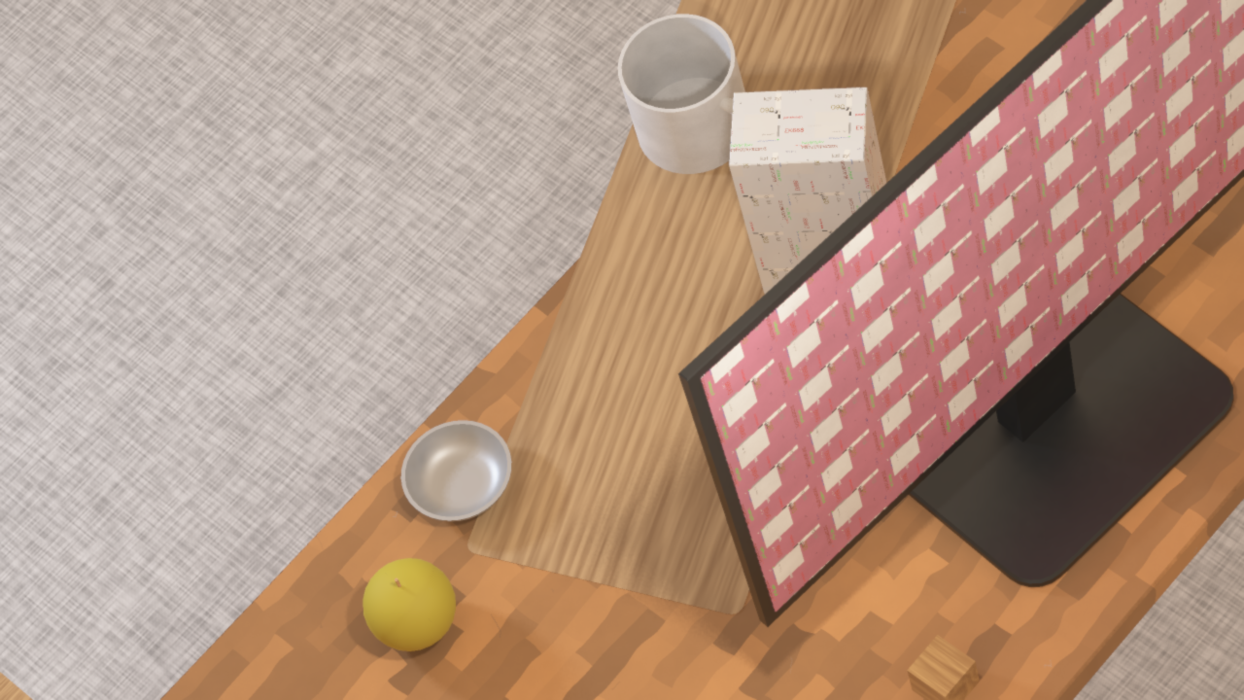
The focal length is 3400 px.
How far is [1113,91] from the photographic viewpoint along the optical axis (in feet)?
7.137

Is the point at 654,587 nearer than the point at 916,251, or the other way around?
the point at 916,251

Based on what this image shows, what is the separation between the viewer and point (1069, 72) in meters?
2.115

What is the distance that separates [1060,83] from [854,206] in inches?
13.43

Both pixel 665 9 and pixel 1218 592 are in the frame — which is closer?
pixel 1218 592

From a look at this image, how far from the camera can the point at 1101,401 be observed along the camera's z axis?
8.019ft

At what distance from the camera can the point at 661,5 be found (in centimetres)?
346.1

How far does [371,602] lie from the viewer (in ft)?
7.931

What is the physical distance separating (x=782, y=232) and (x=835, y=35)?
0.250 m

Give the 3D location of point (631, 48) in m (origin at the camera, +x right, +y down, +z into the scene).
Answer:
(0.007, -0.229, 2.587)

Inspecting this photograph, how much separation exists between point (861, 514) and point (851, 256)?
0.289 metres

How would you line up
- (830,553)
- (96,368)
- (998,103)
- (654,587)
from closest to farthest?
(998,103), (830,553), (654,587), (96,368)

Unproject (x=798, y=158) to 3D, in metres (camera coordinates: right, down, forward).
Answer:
(0.124, -0.134, 2.390)

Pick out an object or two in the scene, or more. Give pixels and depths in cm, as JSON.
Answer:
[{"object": "box", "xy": [801, 169], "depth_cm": 239.6}, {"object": "monitor", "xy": [990, 317], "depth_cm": 224.9}]

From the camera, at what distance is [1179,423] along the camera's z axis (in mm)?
2424

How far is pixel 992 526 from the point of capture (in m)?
2.410

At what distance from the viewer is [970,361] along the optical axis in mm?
2268

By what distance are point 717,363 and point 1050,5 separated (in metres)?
0.729
